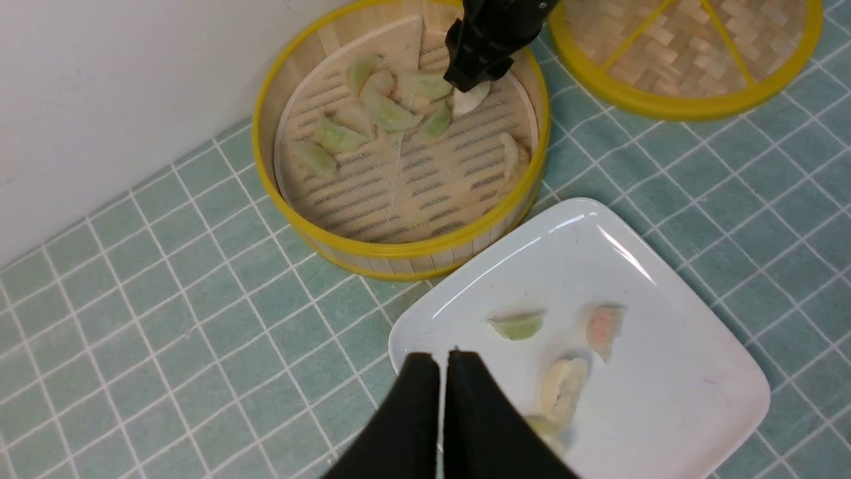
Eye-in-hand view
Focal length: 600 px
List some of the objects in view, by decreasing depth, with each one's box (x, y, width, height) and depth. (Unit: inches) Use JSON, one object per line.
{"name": "bamboo steamer basket", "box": [549, 0, 273, 120], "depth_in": 22.2}
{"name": "bamboo steamer basket", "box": [252, 0, 298, 281], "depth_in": 20.8}
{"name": "white dumpling", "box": [540, 358, 48, 70], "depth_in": 19.0}
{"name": "white tray", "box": [388, 198, 382, 281], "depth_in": 18.8}

